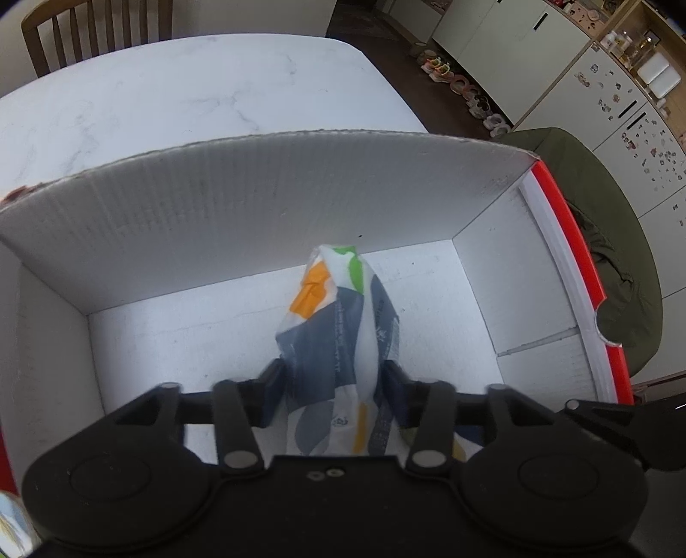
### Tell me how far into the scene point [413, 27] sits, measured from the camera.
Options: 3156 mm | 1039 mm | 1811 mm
1811 mm

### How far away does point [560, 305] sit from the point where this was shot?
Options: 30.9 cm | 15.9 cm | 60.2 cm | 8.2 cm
15.9 cm

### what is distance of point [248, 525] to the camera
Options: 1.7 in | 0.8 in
1.7 in

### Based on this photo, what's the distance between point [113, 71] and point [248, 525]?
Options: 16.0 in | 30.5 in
16.0 in

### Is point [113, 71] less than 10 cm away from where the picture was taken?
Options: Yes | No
No

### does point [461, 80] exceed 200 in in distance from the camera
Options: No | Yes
No

